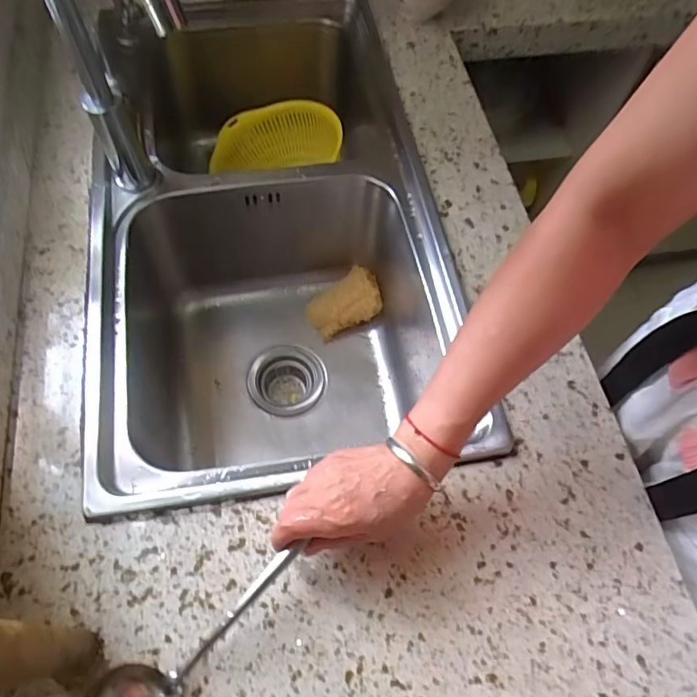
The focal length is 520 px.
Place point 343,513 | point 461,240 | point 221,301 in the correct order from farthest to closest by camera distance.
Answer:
point 221,301 > point 461,240 > point 343,513

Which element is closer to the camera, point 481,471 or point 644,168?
point 644,168

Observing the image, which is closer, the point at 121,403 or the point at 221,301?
the point at 121,403

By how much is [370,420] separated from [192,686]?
402 mm

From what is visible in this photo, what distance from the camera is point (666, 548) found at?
1.499ft

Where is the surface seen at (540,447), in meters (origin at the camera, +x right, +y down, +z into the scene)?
(0.184, 0.096, 0.500)

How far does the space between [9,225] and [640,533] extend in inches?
27.86

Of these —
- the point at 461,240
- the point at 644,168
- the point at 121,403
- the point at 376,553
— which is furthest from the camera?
the point at 461,240

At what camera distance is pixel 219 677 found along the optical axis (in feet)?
1.27

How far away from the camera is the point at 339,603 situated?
42.0 centimetres

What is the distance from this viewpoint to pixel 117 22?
71.5 cm

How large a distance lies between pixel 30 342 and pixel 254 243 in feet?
1.06

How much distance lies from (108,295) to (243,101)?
519mm

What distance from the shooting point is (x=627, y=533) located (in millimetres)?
464

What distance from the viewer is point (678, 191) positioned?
0.31 metres

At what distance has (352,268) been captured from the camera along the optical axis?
793mm

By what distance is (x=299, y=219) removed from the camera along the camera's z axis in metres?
0.72

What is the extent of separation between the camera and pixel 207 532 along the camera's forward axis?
1.444 ft

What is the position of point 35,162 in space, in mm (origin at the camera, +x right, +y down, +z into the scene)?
(-382, -225, 633)

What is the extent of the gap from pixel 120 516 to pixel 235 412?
0.30 metres

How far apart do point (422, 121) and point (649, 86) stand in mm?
438

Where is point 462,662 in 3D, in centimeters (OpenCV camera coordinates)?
(9.2, 25.5, 40.5)

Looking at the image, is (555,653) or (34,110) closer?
(555,653)
